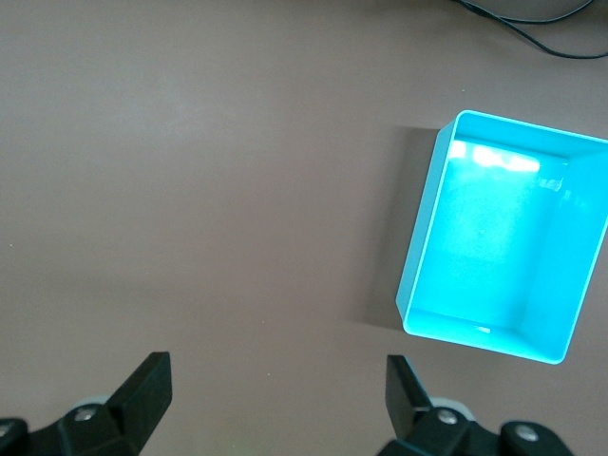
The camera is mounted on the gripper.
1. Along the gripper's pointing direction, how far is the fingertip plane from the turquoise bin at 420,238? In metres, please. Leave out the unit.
0.376
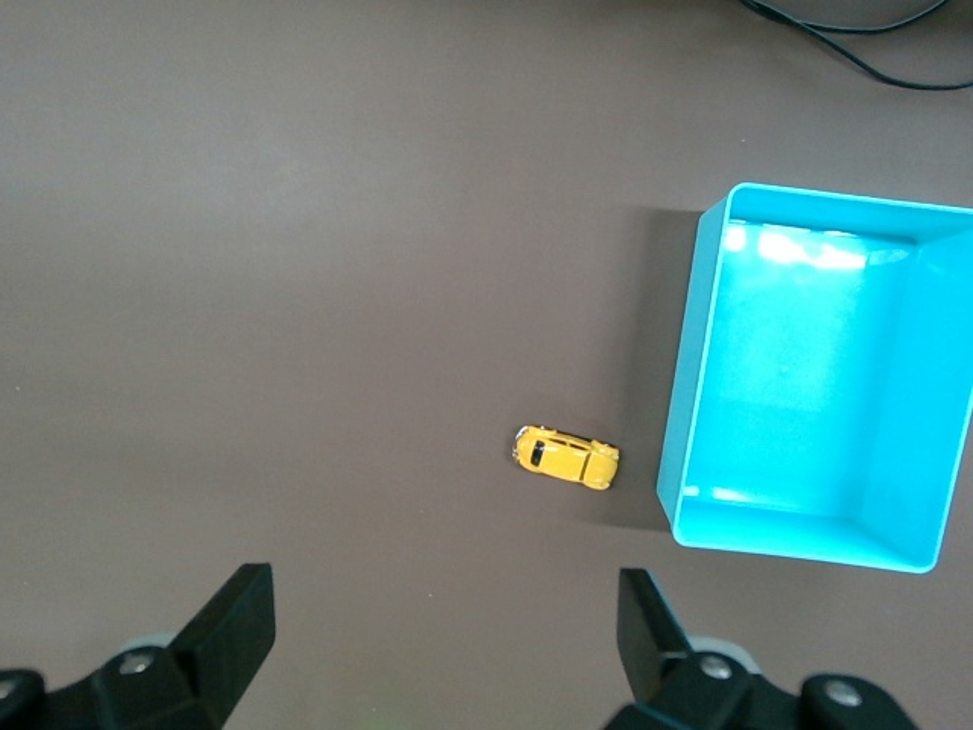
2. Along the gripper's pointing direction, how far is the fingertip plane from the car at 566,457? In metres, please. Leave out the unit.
0.424
